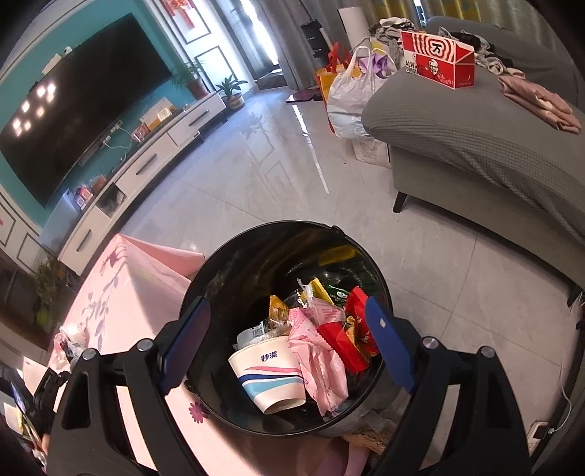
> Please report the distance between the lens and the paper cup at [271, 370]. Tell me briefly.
It's roughly 21.5 cm from the lens.
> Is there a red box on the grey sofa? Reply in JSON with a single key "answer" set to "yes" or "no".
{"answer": "yes"}
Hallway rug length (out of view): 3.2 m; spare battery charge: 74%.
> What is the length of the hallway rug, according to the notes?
3.2 m
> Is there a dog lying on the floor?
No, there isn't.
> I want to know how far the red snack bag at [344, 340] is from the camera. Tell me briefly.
Around 17.5 cm.
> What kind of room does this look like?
A living room
